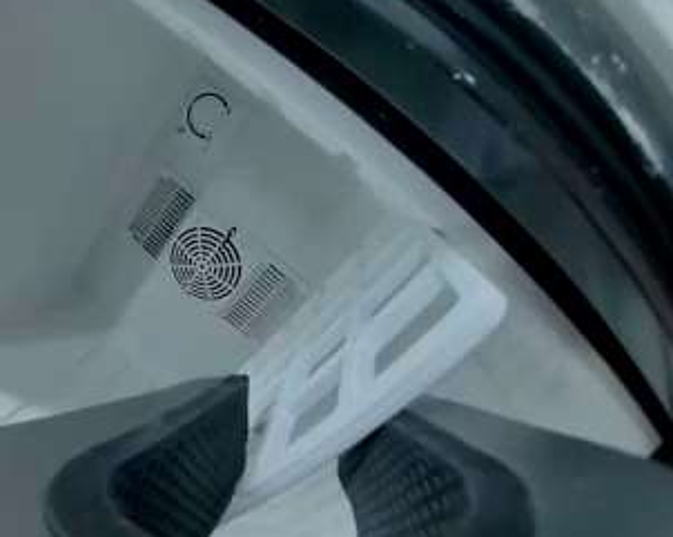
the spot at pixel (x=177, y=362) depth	37.0 centimeters
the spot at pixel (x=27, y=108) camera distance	13.7 centimeters
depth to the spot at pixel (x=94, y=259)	33.3 centimeters
